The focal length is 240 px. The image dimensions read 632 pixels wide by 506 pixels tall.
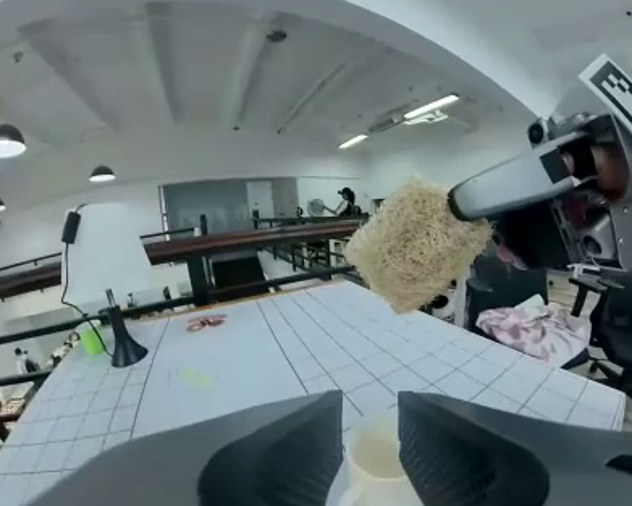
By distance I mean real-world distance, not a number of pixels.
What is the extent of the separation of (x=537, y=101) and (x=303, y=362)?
133.14 inches

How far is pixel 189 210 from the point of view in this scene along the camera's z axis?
5779 mm

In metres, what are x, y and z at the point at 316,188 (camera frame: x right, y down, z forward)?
(-0.027, -1.660, 6.251)

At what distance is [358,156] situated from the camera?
650.4cm

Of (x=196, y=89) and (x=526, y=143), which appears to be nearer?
(x=526, y=143)

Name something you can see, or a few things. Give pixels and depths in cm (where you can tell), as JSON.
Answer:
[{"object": "scrubber", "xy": [412, 240], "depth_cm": 14.7}, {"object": "cup", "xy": [375, 458]}]

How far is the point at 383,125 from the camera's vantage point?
4.678 meters

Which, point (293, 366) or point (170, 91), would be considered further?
point (170, 91)

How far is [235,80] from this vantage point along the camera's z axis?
3809 millimetres

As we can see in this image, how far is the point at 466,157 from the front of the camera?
4210 millimetres

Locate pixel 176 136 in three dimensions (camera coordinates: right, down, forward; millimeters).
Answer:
(-3239, -2639, 5199)

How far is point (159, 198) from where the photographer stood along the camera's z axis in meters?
5.575

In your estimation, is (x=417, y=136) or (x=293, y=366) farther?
(x=417, y=136)

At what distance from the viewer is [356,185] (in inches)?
259.16

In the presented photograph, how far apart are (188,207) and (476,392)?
652.5cm

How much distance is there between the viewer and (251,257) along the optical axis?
5.848m

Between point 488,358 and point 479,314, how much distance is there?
839mm

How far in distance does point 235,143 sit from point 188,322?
5896 mm
